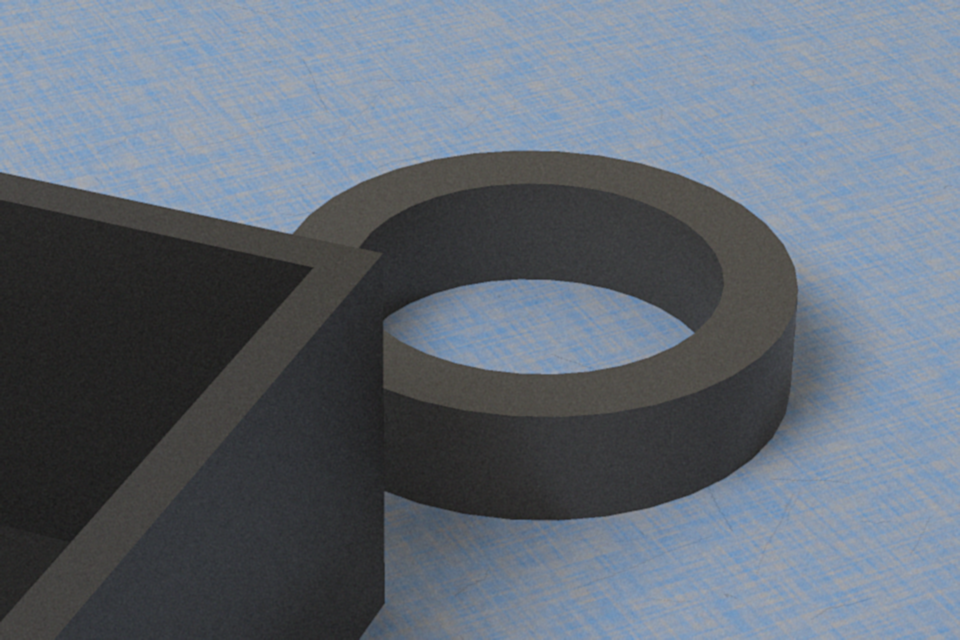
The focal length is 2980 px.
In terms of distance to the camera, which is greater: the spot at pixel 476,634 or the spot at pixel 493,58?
The spot at pixel 493,58.
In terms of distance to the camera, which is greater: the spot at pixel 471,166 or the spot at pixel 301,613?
The spot at pixel 471,166.
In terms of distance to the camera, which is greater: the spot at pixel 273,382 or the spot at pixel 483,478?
The spot at pixel 483,478.
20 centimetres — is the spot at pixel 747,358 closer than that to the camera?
Nope.
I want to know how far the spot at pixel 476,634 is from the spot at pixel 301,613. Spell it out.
Five centimetres.
